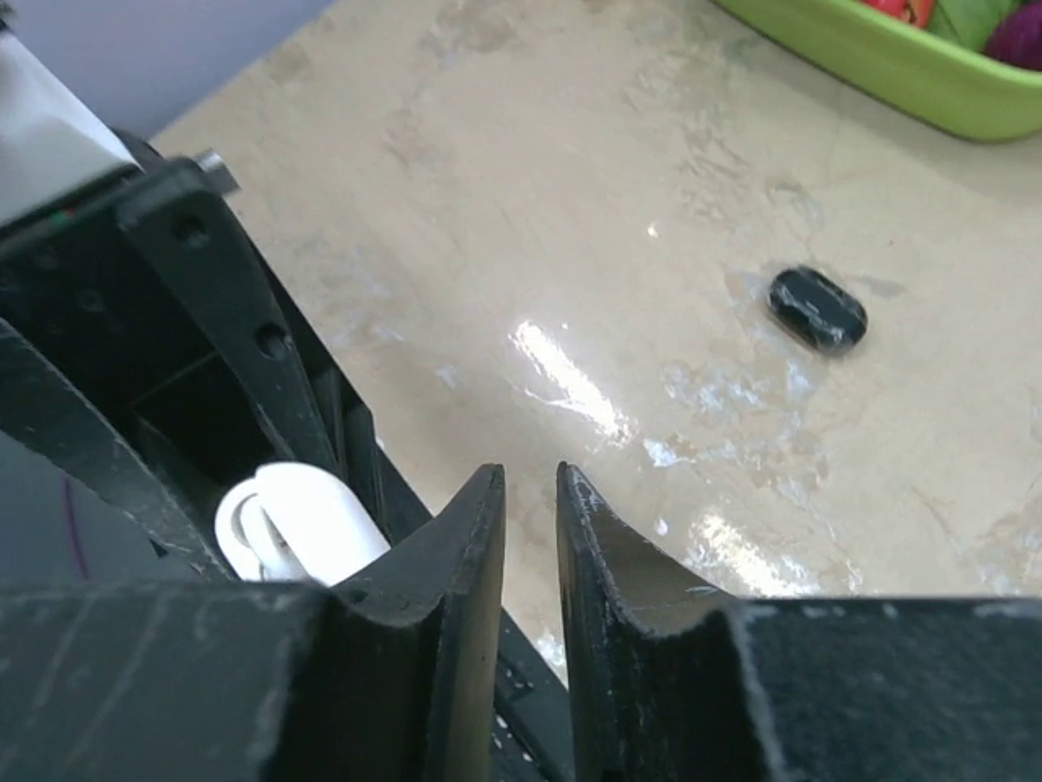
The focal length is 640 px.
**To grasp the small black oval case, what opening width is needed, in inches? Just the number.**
1.6

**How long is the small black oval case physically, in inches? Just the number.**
2.6

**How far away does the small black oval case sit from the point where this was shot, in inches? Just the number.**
16.1

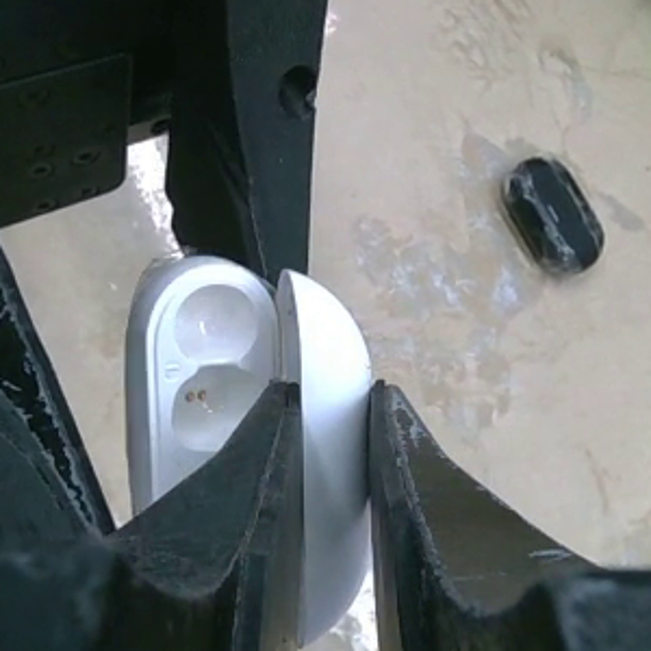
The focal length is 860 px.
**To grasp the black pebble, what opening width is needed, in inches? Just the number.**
1.5

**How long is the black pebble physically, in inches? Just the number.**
2.6

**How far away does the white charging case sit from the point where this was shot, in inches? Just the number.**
5.8

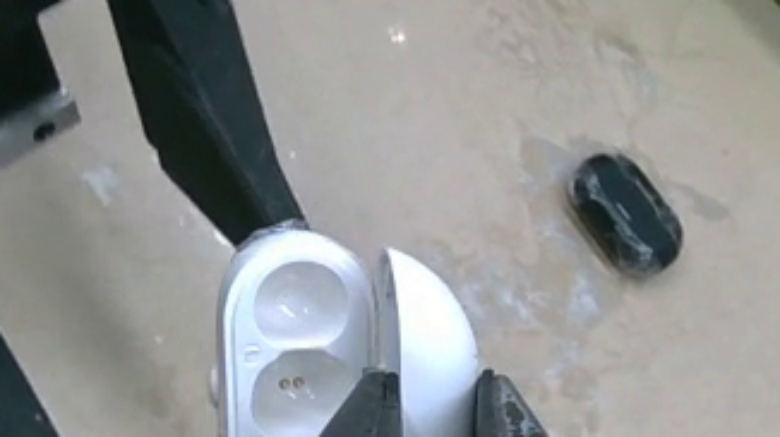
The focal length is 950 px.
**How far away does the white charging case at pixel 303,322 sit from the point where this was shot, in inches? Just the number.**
5.8

